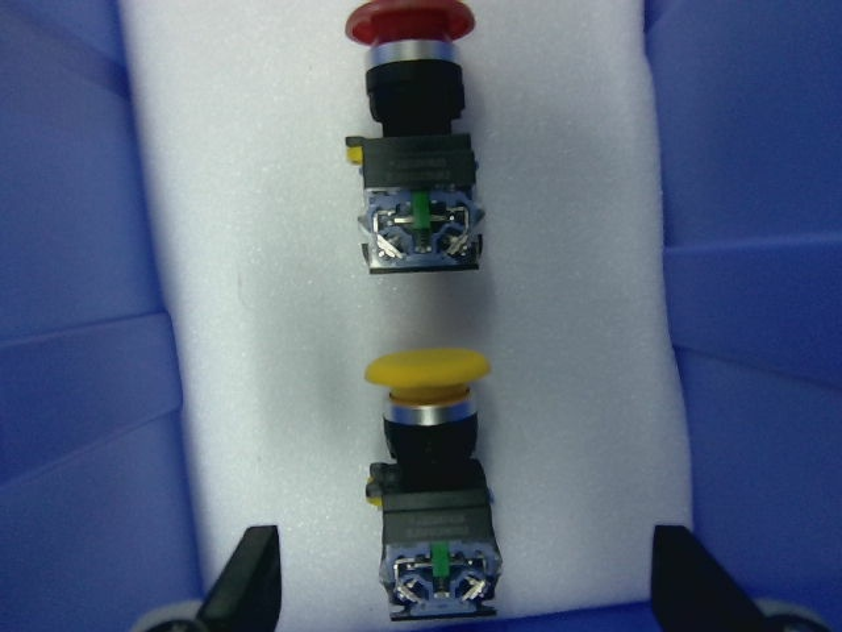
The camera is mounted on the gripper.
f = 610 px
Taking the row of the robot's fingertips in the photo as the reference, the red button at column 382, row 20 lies above it.
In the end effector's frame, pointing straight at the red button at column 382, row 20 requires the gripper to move up.
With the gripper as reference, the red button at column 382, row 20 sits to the left.
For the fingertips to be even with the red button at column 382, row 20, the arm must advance 3 cm.
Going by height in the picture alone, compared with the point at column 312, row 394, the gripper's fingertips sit lower.
